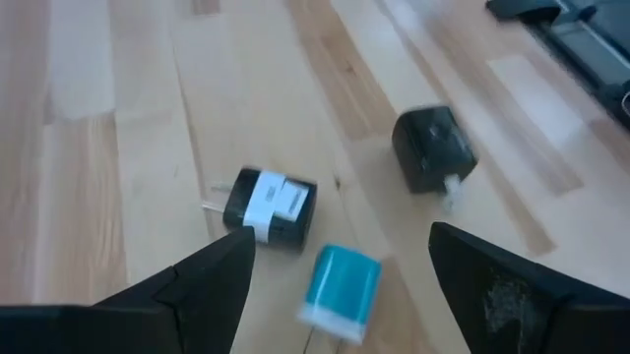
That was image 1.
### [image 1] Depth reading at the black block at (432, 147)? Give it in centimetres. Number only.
17

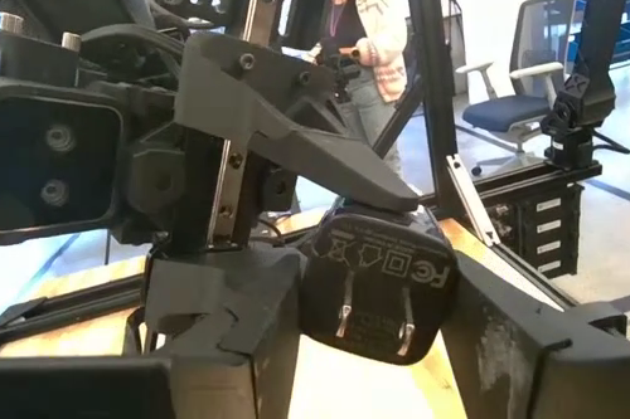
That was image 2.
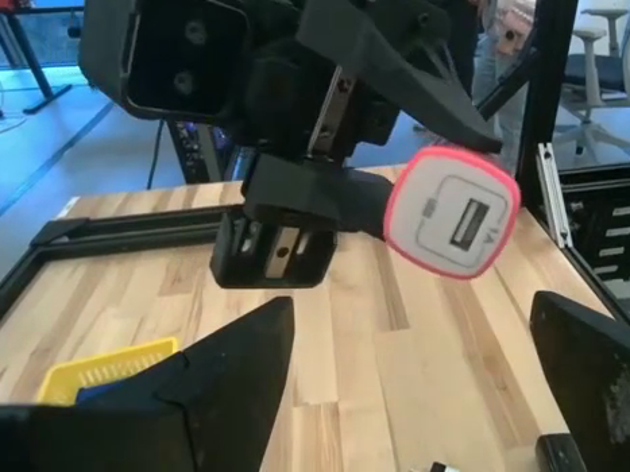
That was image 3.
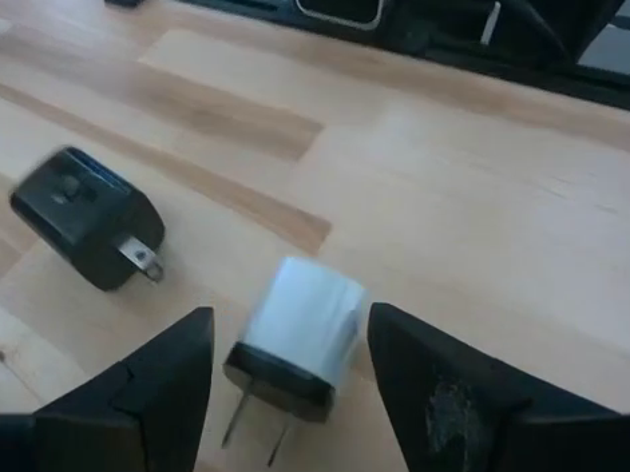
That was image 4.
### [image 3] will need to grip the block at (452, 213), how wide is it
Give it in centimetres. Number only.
3

